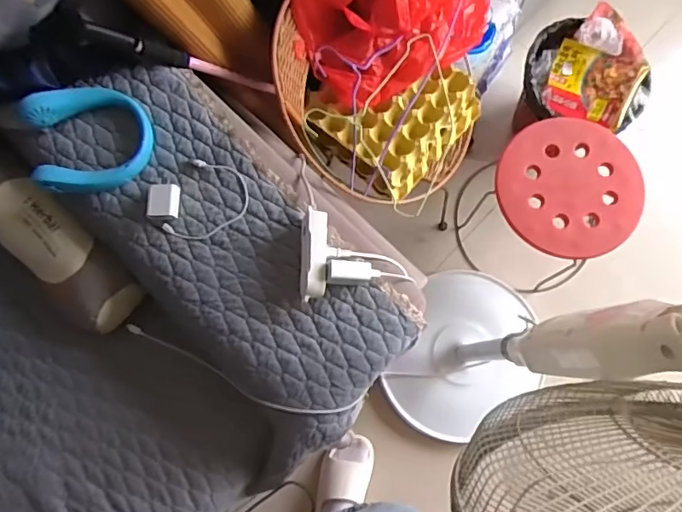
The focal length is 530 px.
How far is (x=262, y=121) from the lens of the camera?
111.9 cm

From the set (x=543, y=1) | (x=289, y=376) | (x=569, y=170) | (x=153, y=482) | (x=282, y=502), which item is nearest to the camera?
(x=289, y=376)

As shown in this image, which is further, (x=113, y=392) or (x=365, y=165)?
(x=365, y=165)

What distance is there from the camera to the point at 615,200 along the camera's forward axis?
1.119 metres

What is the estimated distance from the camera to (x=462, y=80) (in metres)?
1.119

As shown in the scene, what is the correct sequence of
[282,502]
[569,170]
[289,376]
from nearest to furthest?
1. [289,376]
2. [282,502]
3. [569,170]

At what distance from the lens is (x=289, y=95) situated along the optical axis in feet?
3.267

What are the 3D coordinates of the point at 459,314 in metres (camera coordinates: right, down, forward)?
(0.300, 0.147, 1.323)

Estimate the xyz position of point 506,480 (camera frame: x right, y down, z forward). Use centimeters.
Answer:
(13.0, 17.6, 41.1)

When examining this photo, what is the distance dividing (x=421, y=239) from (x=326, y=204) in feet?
2.039

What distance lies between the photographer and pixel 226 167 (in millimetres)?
879

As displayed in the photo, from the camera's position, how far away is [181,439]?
984mm

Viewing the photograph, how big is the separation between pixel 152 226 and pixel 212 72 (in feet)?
1.064

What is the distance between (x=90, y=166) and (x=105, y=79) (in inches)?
6.22

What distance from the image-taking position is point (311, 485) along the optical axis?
1286mm

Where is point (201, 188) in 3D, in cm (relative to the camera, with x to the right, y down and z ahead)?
(-22.5, -11.0, 87.8)

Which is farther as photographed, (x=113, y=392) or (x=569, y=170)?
(x=569, y=170)

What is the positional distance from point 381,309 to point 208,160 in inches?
14.67

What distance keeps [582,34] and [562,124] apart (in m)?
0.255

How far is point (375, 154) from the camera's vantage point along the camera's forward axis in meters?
1.067

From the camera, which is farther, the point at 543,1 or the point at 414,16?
the point at 543,1

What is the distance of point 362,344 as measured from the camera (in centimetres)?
82.3

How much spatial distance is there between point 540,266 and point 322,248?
0.775 meters
